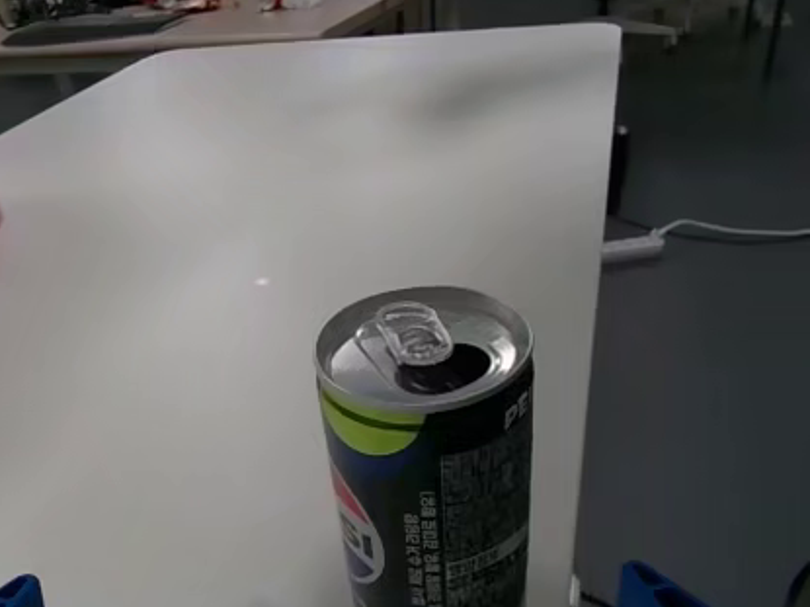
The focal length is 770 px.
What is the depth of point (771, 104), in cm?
286.4
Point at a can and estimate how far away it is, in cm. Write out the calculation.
Pixel: (424, 486)
Opposite edges: (332, 485), (529, 485)
Size in pixels = 529 − 332 = 197 px
Physical size ≈ 5.0 cm
Distance from the camera = focal length × physical size ÷ size in pixels = 770 × 5.0 ÷ 197 = 19.5 cm
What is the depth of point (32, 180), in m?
0.66
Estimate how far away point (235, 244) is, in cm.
48.8
